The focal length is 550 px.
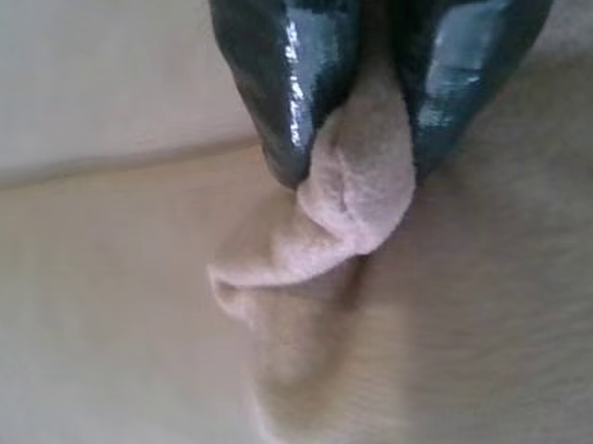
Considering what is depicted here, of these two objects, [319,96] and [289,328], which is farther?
[289,328]

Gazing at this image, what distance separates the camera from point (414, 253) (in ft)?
0.304

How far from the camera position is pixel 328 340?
0.334 feet

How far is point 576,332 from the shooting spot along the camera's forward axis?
0.289 feet

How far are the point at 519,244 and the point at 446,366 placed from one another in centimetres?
2.4

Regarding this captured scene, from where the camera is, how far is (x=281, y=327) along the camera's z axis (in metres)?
0.106

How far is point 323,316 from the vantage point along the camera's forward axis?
103 mm

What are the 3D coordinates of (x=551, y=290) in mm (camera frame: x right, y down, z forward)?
(41, 11, 88)

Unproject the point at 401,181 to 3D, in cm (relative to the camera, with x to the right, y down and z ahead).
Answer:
(1.3, -0.5, 6.7)

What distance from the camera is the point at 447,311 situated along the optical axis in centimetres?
9.1

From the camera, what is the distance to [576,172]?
0.086 m

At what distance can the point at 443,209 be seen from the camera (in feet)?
0.298

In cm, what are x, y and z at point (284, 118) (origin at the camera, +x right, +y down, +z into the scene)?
(-0.1, -1.3, 6.8)

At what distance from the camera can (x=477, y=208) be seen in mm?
89

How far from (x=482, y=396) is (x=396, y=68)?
0.059 metres

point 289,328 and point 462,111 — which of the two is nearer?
point 462,111

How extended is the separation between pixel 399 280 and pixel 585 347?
32 mm

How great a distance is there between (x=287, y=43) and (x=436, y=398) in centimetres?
6.4

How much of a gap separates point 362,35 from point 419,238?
4.0 cm

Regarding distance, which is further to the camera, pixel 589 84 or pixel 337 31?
pixel 589 84
